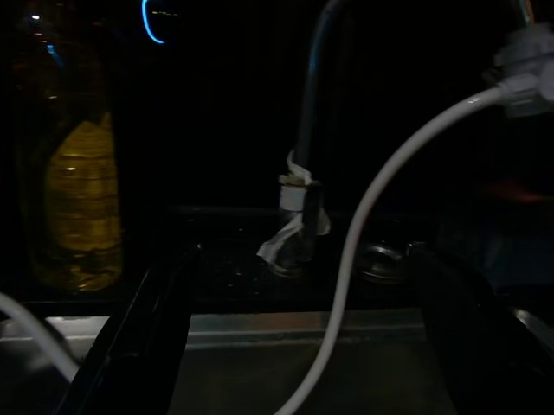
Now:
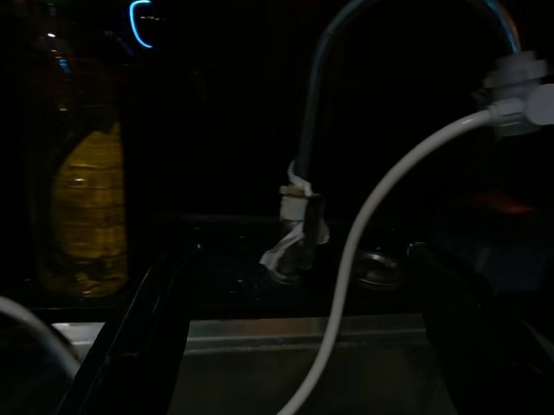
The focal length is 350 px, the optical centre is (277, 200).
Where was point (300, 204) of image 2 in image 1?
[299, 194]
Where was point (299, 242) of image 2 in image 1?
[298, 233]
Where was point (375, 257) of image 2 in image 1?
[380, 249]
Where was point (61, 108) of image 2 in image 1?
[50, 95]
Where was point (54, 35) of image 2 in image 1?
[38, 17]
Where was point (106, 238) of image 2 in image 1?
[100, 230]
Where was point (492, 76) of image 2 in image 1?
[502, 52]
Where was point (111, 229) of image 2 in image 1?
[105, 221]
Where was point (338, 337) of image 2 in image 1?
[340, 334]
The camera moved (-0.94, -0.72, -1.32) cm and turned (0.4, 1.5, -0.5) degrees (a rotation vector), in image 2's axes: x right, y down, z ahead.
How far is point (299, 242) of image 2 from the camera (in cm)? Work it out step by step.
In image 1: (298, 233)
Lens distortion: small
Corrected for the turn = (298, 233) rotated by (-0.4, -1.5, 0.5) degrees = (289, 236)
Parallax in x = 289 - 299 = -10 px
Pixels from centre = 289 - 277 = 12 px
Depth = (focal length · move right - pixels from centre · move ahead) / parallax = (350 · (-0.94) - 12 · (-1.32)) / (-10) = (-329 - (-15.84)) / (-10) = -313.16 / (-10) = 31.3 cm
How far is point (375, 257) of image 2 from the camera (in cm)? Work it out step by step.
In image 1: (380, 249)
Lens distortion: small
Corrected for the turn = (380, 249) rotated by (-0.4, -1.5, 0.5) degrees = (370, 252)
Parallax in x = 370 - 375 = -5 px, too small to triangulate
Depth ≈ 41.5 cm
